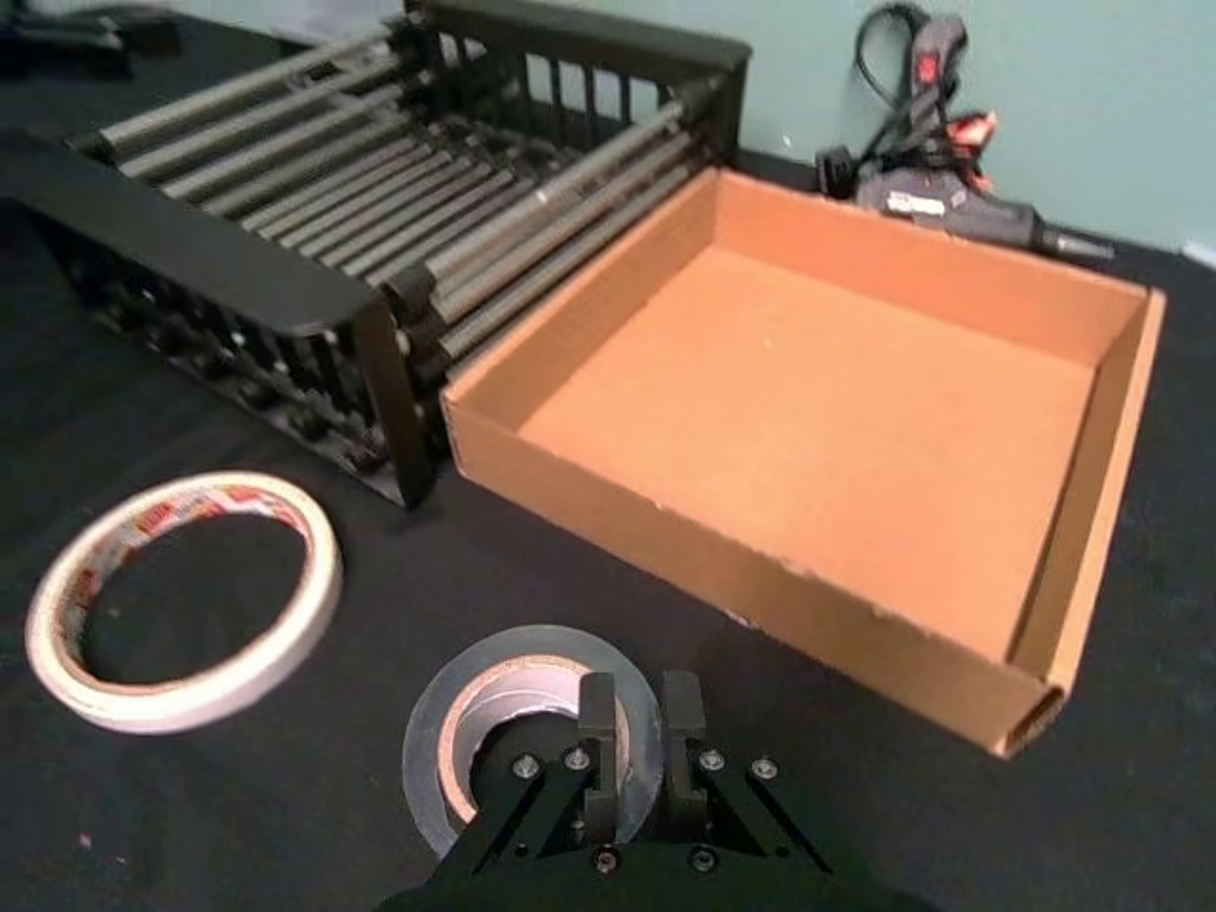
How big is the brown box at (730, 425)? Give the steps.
Physical size ≈ 20.4 cm
Edges: (485, 357), (1109, 531)
Size in pixels = √((1109 - 485)² + (531 - 357)²) = 648 px
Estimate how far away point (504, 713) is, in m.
0.199
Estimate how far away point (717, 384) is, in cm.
31.5
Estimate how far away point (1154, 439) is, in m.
0.291
